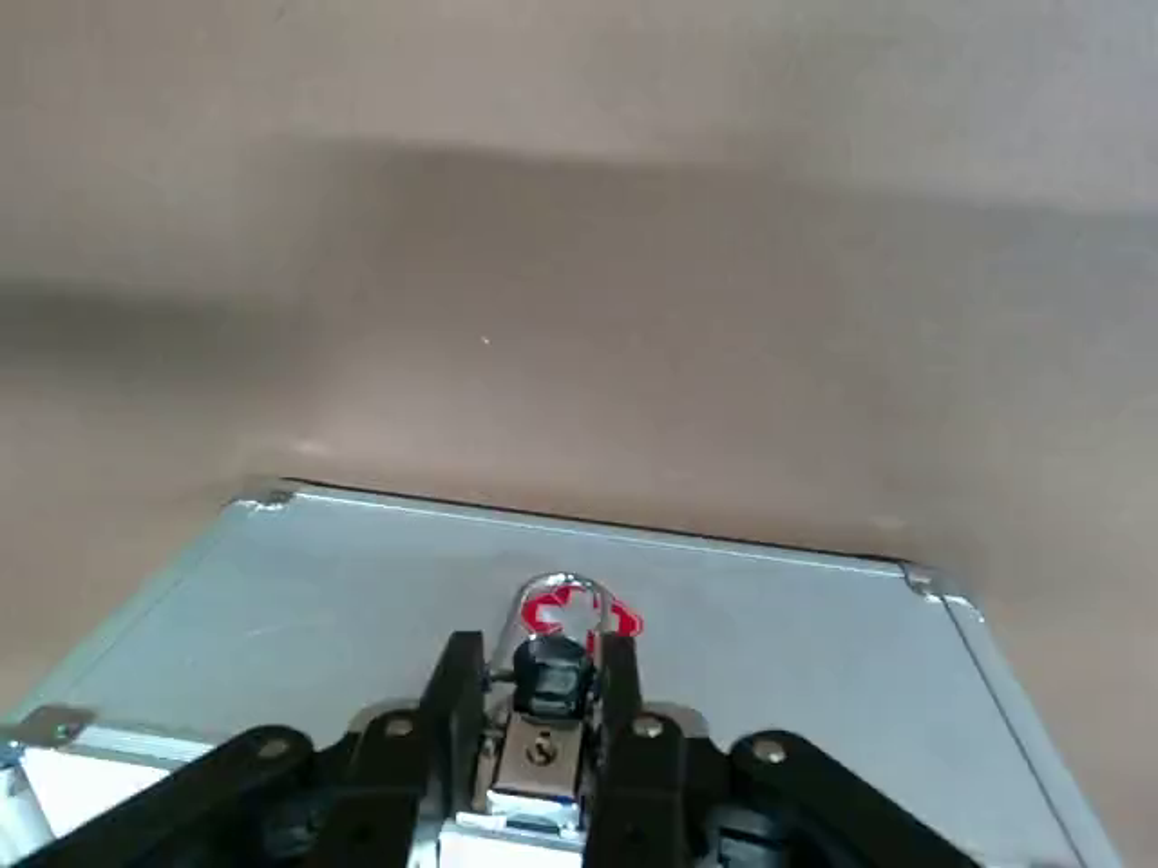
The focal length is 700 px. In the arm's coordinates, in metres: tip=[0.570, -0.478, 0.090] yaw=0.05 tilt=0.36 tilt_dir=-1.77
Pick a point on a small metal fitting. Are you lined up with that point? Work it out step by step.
Small metal fitting: at (543, 758)
Going straight down, the gripper lands at: (545, 671)
Offset right in the image ≈ 0.003 m
Offset up in the image ≈ 0.000 m
Image right, in the arm's axes = (cos(yaw), sin(yaw)) = (cos(0.05), sin(0.05)) = (0.999, 0.050)
Image up, in the arm's axes = (-sin(yaw), cos(yaw)) = (-0.050, 0.999)
Move = offset right × image right + offset up × image up = 0.003 × (0.999, 0.050) + 0.000 × (-0.050, 0.999) = (0.003, 0.000) m
New position = tip + move = (0.570, -0.478) + (0.003, 0.000) = (0.573, -0.478) m
Distance to move = √(0.003² + 0.000²) = 0.003 m
Lined up (within 0.02 m)? 0.003 < 0.02, so yes
